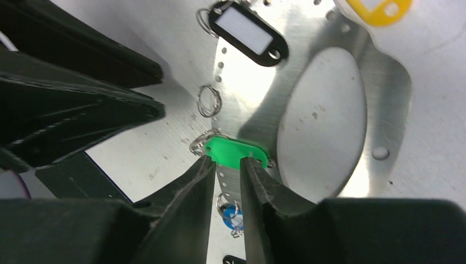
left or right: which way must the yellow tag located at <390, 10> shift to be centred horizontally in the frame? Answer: left
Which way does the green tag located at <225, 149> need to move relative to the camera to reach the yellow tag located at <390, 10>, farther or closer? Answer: closer
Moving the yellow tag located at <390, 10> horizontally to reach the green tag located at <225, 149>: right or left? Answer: left
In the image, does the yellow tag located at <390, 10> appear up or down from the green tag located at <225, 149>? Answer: up
